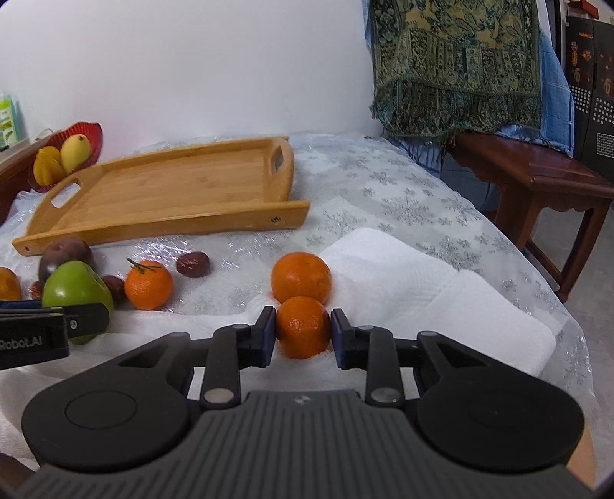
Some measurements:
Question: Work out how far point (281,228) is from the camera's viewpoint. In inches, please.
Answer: 10.3 inches

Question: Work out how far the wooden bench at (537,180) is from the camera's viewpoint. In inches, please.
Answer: 14.1 inches

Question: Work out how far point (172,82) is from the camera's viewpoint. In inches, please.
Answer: 23.7 inches

